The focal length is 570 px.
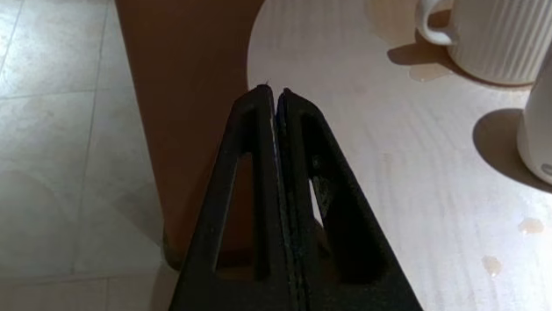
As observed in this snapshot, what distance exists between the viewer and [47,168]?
1.42 m

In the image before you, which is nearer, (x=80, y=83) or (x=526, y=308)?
(x=526, y=308)

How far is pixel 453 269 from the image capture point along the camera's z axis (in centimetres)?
37.8

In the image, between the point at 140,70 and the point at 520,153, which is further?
the point at 140,70

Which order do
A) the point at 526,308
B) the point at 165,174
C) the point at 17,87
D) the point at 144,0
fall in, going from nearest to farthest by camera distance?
1. the point at 526,308
2. the point at 144,0
3. the point at 165,174
4. the point at 17,87

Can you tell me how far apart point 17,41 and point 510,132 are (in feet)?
5.49

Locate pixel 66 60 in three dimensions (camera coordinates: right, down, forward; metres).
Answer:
(-0.642, -0.289, 1.692)

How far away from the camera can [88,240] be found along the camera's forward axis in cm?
128.4

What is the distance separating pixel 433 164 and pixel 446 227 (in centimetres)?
5.7

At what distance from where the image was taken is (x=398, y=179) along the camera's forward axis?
43.3cm

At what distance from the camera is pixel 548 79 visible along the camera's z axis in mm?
382

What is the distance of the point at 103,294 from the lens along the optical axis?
1202 mm

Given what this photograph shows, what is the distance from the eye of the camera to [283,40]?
54.9cm

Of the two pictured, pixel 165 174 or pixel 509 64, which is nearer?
pixel 509 64

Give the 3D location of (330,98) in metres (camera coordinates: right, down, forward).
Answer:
(0.044, -0.048, 0.493)

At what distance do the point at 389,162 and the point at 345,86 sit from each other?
0.09m

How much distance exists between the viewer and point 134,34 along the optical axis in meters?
0.82

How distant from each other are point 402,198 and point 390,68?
14.6 cm

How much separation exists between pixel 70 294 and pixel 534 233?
3.399 ft

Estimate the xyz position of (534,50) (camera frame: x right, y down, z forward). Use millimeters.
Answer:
(203, -83, 472)

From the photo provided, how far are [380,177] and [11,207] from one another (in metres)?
1.16

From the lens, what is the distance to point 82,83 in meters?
1.63

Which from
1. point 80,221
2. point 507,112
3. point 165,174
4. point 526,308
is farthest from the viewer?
point 80,221
